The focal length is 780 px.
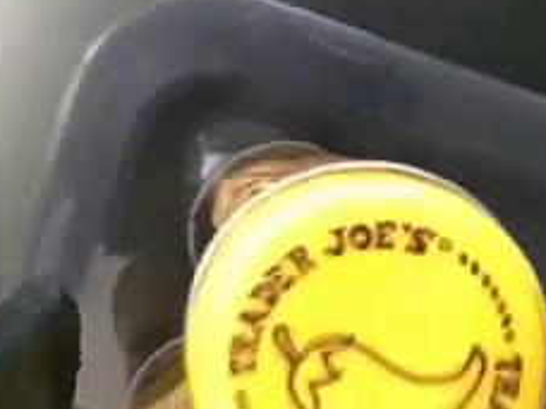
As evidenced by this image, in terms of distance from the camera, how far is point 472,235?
9.9 cm

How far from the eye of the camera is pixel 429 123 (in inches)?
8.52

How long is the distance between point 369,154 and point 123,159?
2.64 inches

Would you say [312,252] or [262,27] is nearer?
[312,252]

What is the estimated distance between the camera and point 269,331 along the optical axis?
9.6 centimetres

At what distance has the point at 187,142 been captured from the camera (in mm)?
207

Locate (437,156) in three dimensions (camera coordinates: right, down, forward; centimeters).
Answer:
(4.5, -1.3, 21.8)

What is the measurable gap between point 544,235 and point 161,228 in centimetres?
10.9

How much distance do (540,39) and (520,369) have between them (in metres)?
0.141

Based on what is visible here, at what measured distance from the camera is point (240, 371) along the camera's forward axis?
97 millimetres

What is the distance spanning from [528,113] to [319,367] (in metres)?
0.147

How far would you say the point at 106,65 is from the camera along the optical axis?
0.201m

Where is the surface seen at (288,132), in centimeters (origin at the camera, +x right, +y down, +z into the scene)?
(0.4, -2.0, 21.1)

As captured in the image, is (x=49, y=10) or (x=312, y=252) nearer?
(x=312, y=252)

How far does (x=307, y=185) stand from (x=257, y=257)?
0.036 feet

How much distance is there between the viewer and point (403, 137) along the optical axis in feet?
0.707

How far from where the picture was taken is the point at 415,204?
0.097m

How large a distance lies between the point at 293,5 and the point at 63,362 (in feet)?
0.446

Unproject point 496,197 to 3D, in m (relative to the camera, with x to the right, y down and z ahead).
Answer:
(0.063, -0.002, 0.222)

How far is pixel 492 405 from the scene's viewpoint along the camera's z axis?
0.331 ft
